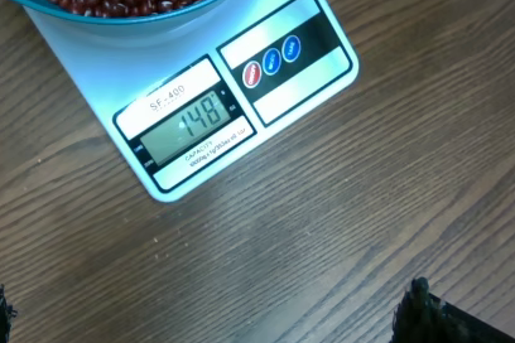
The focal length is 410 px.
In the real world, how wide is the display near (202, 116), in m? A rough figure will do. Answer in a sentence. The width of the display near (202, 116) is 0.02 metres.
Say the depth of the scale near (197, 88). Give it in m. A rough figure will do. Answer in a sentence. Relative to the camera, the scale near (197, 88) sits at a depth of 0.24 metres.
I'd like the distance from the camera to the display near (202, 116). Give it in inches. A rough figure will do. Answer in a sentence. The display near (202, 116) lies at roughly 10 inches from the camera.
